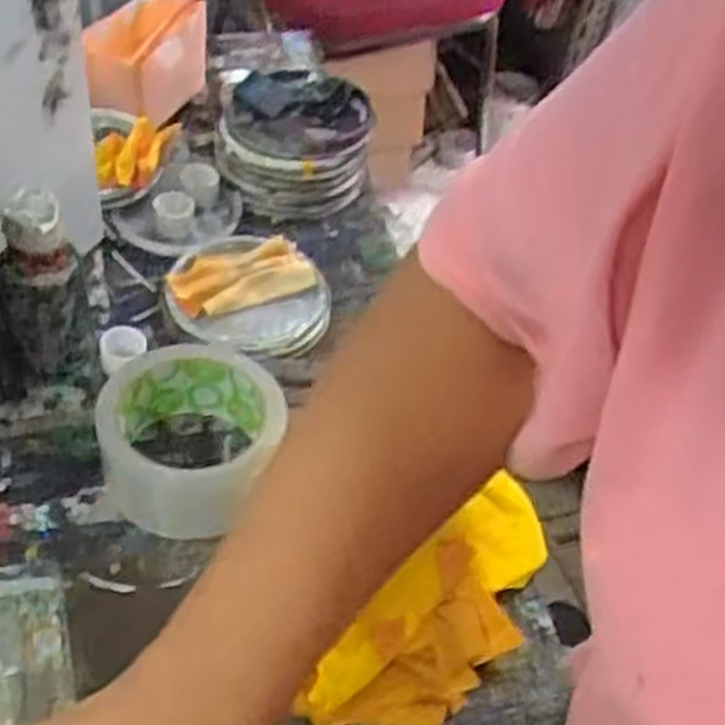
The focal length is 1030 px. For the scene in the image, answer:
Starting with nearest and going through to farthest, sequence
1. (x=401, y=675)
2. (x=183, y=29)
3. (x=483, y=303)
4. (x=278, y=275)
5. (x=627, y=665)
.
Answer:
(x=627, y=665) < (x=483, y=303) < (x=401, y=675) < (x=278, y=275) < (x=183, y=29)

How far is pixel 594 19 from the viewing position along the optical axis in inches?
85.10

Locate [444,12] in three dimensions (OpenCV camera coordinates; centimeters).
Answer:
(14.2, -62.4, 193.9)

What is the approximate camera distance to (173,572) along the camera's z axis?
0.515 meters

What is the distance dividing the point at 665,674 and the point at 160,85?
0.616 m

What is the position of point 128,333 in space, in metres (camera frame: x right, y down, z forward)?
(-0.141, -0.018, 0.614)

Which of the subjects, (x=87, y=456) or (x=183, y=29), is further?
(x=183, y=29)

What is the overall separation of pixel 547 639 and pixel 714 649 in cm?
23.6

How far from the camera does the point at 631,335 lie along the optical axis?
30.9 centimetres

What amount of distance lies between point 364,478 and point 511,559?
0.167 metres

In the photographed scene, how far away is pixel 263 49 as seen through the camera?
0.881m

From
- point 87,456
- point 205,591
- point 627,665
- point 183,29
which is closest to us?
point 627,665

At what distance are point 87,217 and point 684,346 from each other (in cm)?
42.6

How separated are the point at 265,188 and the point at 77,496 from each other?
10.45 inches

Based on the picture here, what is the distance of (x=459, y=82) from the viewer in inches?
84.34

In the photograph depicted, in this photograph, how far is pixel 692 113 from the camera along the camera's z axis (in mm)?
280

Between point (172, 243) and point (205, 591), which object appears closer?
point (205, 591)

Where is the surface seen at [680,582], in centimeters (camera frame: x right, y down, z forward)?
(9.0, 6.3, 29.9)

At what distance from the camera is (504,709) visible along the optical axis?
0.485m

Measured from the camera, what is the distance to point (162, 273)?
67.7 cm

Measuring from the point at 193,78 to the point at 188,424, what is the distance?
0.343 m

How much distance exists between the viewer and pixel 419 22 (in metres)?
1.931

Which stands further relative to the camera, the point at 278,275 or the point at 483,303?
the point at 278,275
